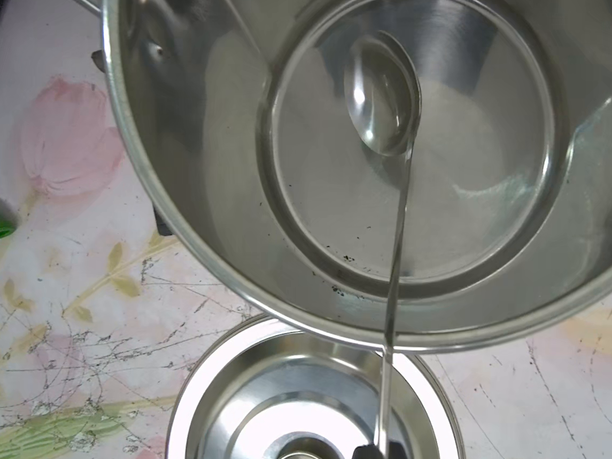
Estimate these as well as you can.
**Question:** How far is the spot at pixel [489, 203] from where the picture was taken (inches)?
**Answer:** Approx. 11.0 inches

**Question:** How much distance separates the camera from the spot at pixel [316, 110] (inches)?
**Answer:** Approx. 12.9 inches

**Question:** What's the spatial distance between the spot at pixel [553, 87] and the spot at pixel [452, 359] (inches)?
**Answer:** Approx. 8.8 inches

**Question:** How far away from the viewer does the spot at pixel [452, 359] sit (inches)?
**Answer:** Approx. 11.1 inches

